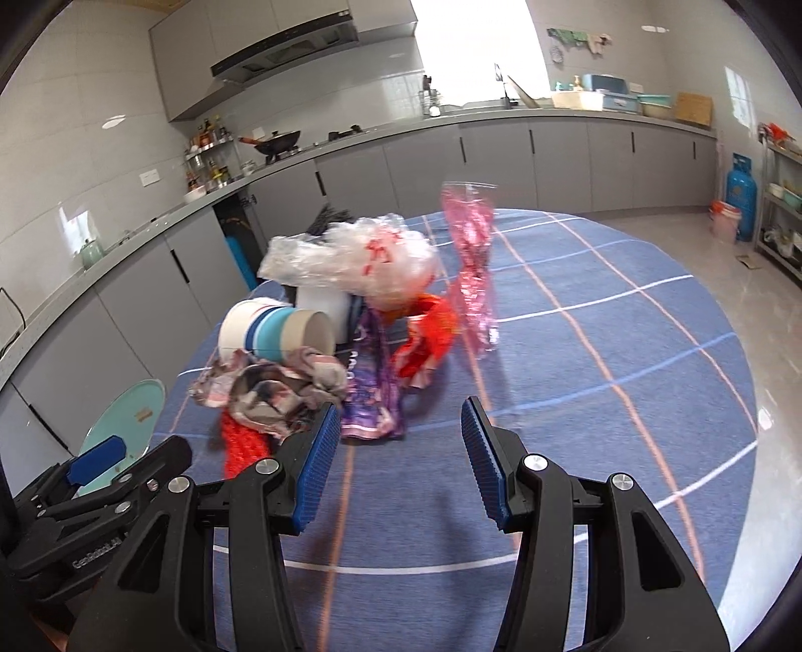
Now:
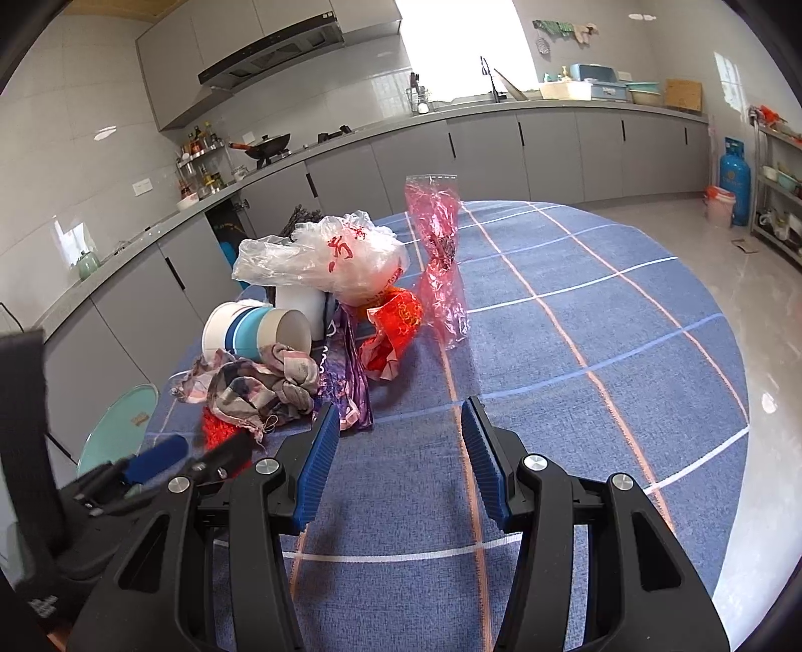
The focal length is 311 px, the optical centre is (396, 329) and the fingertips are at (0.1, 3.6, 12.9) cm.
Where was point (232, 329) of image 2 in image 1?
[253, 329]
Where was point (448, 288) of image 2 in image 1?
[481, 298]
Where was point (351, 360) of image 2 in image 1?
[383, 367]
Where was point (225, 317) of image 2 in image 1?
[245, 316]
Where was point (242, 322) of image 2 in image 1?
[264, 322]
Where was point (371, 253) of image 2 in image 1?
[408, 258]
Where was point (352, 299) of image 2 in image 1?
[385, 304]
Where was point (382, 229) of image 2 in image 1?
[413, 234]
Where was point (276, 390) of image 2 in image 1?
[303, 396]
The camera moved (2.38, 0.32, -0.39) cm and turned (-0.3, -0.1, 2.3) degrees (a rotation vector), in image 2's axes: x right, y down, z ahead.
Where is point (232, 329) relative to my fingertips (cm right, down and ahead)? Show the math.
Same point in image 1: (253, 329)
Lens distortion: too large to triangulate
Estimated depth ≈ 24.2 cm
Right of the camera ≈ -14.2 cm
Down from the camera ≈ 0.0 cm
Offset = (right, down, depth) − fingertips = (-14.2, 0.0, 24.2) − (0.1, 3.6, 12.9) = (-14.3, -3.6, 11.3) cm
Would the fingertips close on that exact spot? no
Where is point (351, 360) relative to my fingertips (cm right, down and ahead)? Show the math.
Same point in image 1: (383, 367)
Lens distortion: small
Corrected for the turn = (383, 367) rotated by (0.3, 0.1, -2.3) degrees = (385, 366)
Disparity in x = 385 − 351 = 34 px
Pixels from centre = 385 − 396 = -11 px
Depth = (focal length × move right − pixels from centre × move ahead) / disparity = (311 × 2.38 − (-11) × (-0.39)) / 34 = (740.18 − 4.29) / 34 = 735.89 / 34 = 21.6 cm
Right of the camera = (x − centre x) × depth / focal length = (351 − 396) × 21.6 / 311 = -3.1 cm
Down from the camera = (y − centre y) × depth / focal length = (360 − 329) × 21.6 / 311 = 2.2 cm
Offset = (right, down, depth) − fingertips = (-3.1, 2.2, 21.6) − (0.1, 3.6, 12.9) = (-3.2, -1.4, 8.7) cm
Would the fingertips close on that exact spot? no
